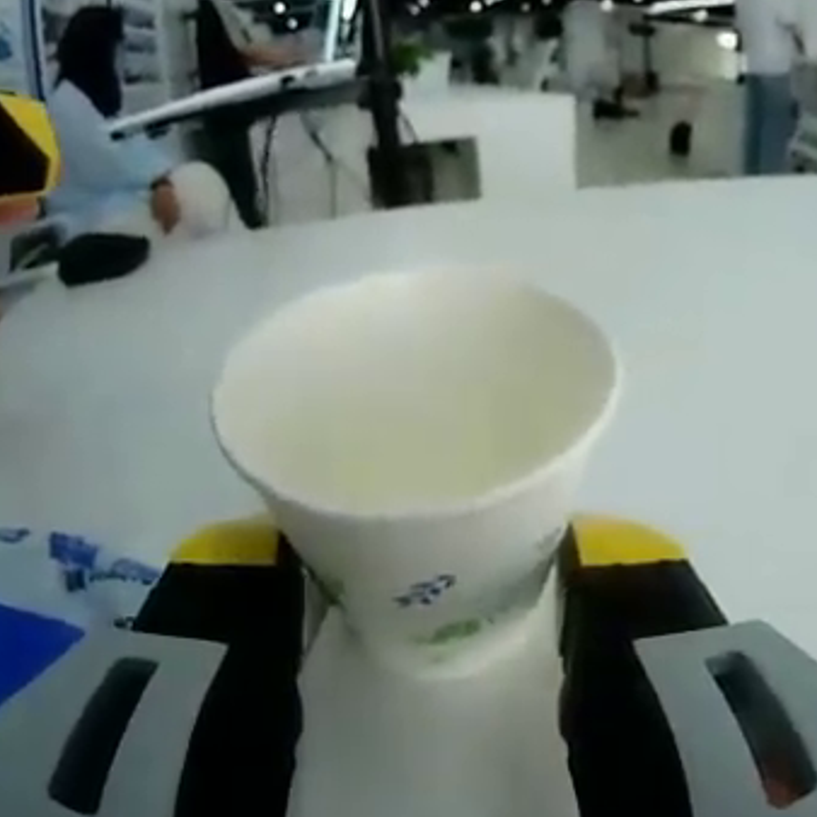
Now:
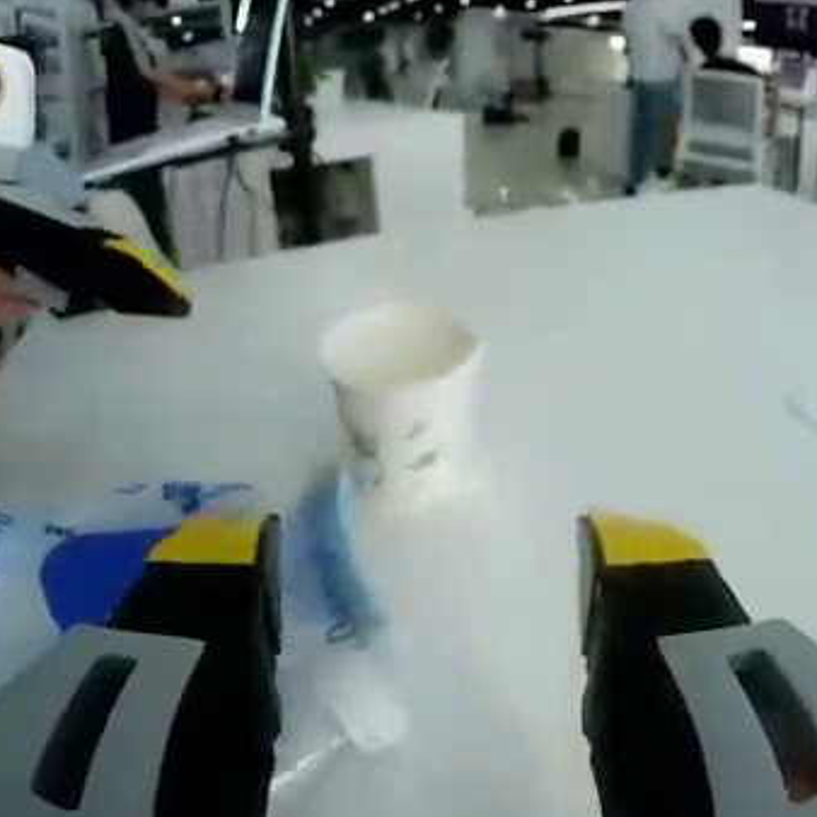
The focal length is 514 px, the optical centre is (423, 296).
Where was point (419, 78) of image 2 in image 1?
[527, 66]
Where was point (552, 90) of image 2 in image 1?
[662, 84]
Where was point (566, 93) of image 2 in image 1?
[677, 85]
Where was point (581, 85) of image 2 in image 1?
[691, 78]
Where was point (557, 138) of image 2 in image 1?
[668, 133]
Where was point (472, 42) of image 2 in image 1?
[581, 34]
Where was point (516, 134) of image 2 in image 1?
[626, 128]
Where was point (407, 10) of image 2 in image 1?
[514, 1]
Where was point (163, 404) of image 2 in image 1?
[115, 406]
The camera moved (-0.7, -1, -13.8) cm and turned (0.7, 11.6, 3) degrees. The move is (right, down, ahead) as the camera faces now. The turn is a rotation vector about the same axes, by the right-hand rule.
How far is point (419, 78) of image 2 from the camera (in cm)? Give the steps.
Same point in image 1: (527, 66)
Lens distortion: too large to triangulate
Estimated depth ≈ 490.3 cm
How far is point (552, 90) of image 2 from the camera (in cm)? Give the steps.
Same point in image 1: (662, 84)
Lens distortion: too large to triangulate
Estimated depth ≈ 485.1 cm
